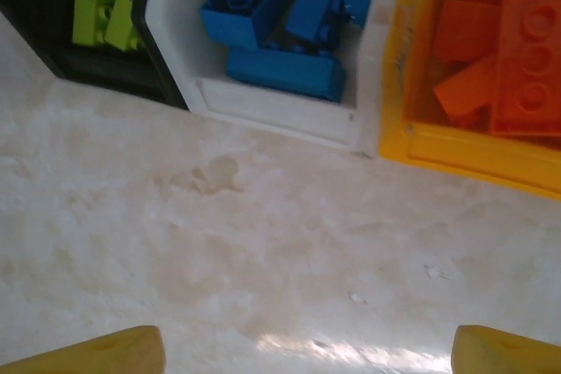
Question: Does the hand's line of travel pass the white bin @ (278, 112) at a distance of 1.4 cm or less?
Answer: no

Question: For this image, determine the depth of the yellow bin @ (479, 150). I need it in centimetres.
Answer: 17.4

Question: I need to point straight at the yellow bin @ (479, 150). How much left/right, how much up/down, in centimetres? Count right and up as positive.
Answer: (8.0, 1.8)

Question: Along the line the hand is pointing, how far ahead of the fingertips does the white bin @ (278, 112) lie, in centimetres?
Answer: 14.0

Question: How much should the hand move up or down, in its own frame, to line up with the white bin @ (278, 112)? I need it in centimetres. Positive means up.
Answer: 2.7

